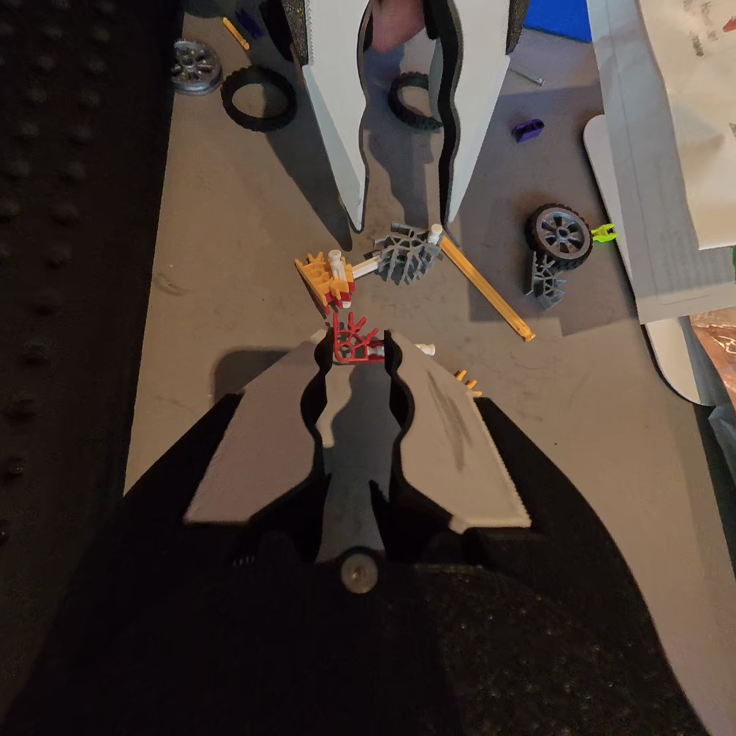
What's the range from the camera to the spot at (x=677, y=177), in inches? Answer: It's about 5.9 inches away.
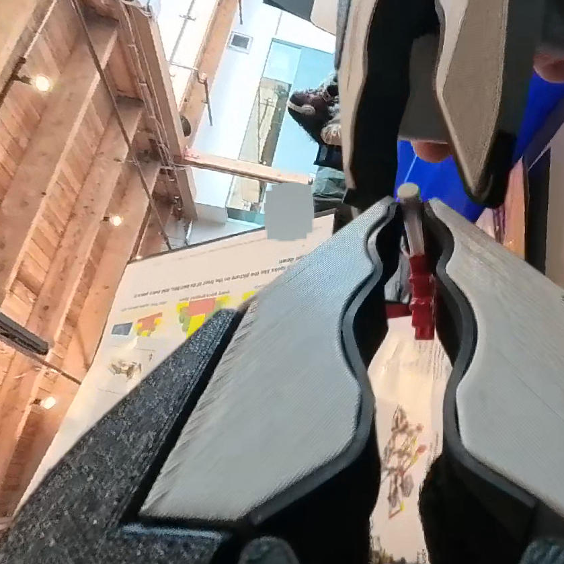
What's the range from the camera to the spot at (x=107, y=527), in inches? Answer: It's about 2.8 inches away.
